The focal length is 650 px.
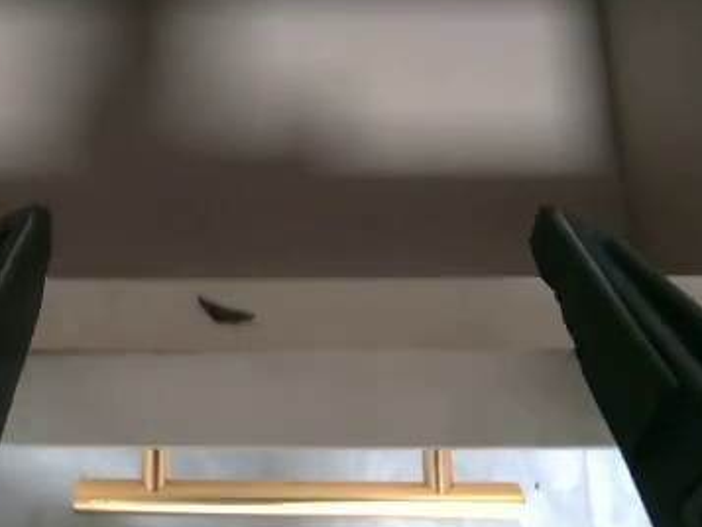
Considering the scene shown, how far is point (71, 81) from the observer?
12.49 inches

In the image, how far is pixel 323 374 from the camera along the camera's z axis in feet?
0.430

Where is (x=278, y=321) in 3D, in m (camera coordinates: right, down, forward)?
(-0.015, 0.012, 0.132)

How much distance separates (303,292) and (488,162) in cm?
23.3

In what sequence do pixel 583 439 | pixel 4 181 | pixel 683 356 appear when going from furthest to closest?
1. pixel 4 181
2. pixel 583 439
3. pixel 683 356

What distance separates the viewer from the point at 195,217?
32.5 cm

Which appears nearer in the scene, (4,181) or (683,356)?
(683,356)

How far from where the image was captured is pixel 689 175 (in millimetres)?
312

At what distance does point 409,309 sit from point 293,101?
0.732 ft

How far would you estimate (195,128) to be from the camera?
0.327m

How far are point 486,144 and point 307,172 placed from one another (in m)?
0.095

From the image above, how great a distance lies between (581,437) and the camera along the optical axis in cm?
13.9

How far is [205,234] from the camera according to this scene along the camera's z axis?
0.325 m

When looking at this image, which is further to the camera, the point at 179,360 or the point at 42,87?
the point at 42,87

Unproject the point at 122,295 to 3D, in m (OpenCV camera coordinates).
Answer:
(-0.048, 0.007, 0.131)

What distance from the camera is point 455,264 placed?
340 mm
